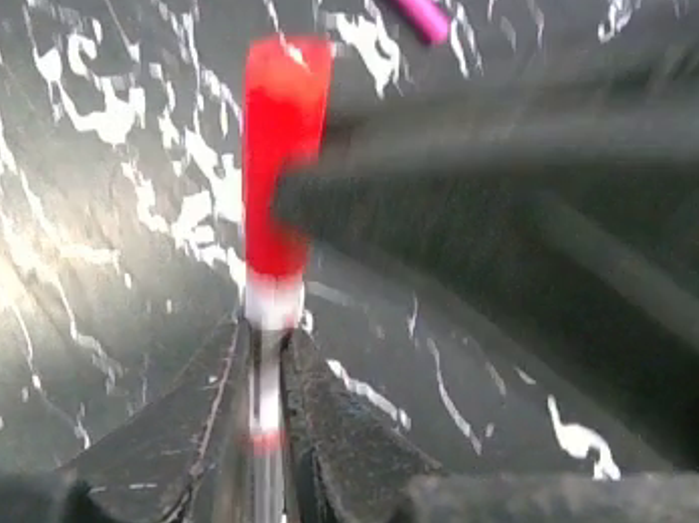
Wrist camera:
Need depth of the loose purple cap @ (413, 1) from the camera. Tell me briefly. Estimated at 14.5 inches.
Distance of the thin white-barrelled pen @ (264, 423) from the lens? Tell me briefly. Depth: 5.6 inches.
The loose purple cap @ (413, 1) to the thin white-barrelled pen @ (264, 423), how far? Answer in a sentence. My estimate is 10.8 inches.
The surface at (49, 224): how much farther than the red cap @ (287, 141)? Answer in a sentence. It's 6.1 inches deeper.
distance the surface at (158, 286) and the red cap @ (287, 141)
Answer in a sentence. They're about 7.3 inches apart.
